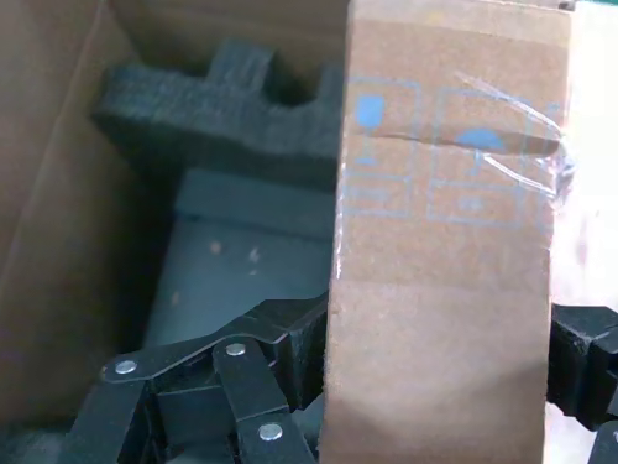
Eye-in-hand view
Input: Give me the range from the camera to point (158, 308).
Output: Roughly 47 centimetres from the viewpoint.
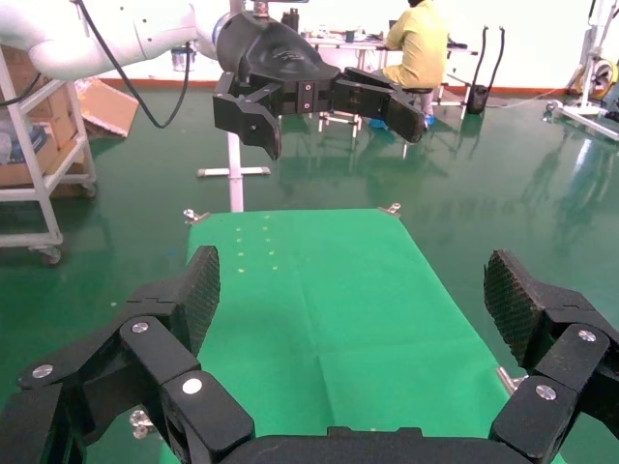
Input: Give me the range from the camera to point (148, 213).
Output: Roughly 245 centimetres from the viewpoint.
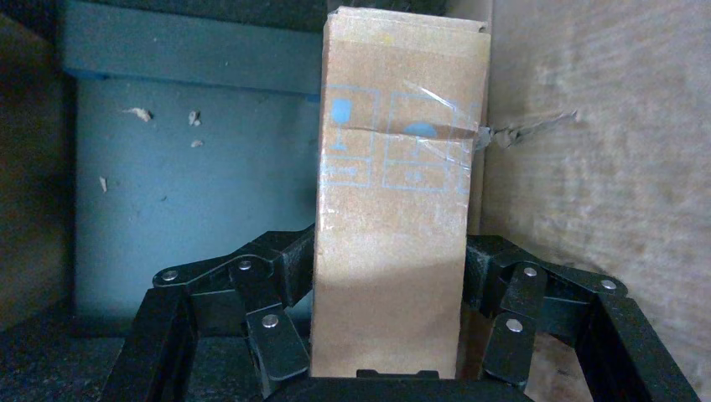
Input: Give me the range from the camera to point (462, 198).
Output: Roughly 12 centimetres from the viewpoint.
